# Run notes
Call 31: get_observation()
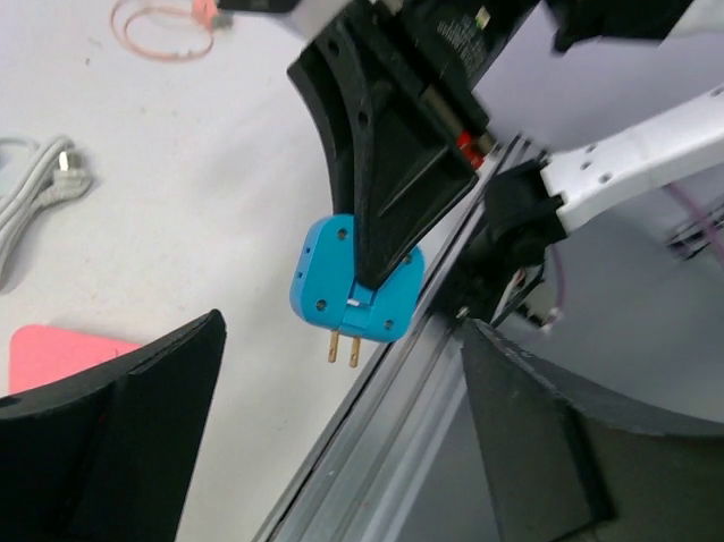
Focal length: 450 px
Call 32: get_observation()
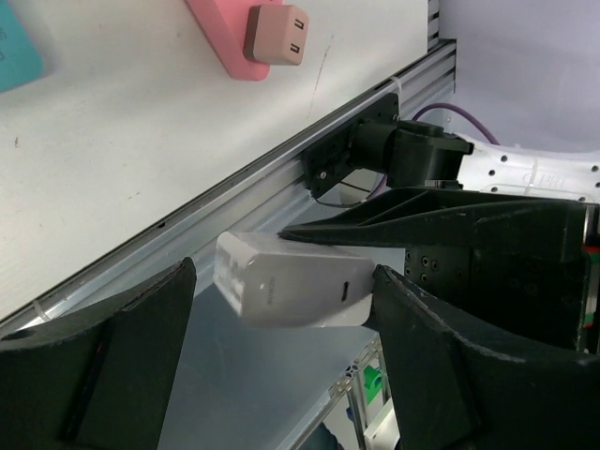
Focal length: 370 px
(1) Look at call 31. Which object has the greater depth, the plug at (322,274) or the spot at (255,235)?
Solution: the spot at (255,235)
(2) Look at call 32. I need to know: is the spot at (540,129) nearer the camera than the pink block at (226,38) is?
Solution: no
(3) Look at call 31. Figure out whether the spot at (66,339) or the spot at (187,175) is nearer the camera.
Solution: the spot at (66,339)
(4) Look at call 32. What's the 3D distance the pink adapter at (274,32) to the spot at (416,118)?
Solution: 38.3 cm
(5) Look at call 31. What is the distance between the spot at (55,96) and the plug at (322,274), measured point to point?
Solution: 50.6 cm
